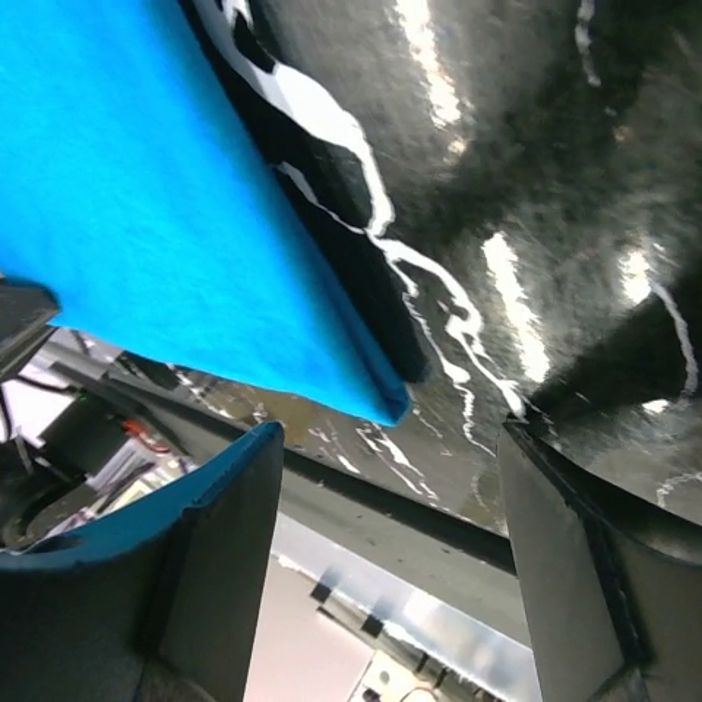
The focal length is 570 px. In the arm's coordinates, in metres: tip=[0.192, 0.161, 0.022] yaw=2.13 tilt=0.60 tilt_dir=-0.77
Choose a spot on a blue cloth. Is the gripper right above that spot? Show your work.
Blue cloth: at (89, 152)
Going straight down, the gripper lands at: (411, 401)
Offset right in the image ≈ -0.084 m
Offset up in the image ≈ 0.050 m
Image right, in the arm's axes = (cos(yaw), sin(yaw)) = (cos(2.13), sin(2.13)) = (-0.531, 0.848)
Image up, in the arm's axes = (-sin(yaw), cos(yaw)) = (-0.848, -0.531)
Move = offset right · image right + offset up · image up = -0.084 · (-0.531, 0.848) + 0.050 · (-0.848, -0.531) = (0.002, -0.098) m
Target = tip + move = (0.192, 0.161) + (0.002, -0.098) = (0.194, 0.063) m
Length of the move = √(0.002² + (-0.098)²) = 0.098 m
Lined up (within 0.02 m)? 0.098 ≥ 0.02, so no
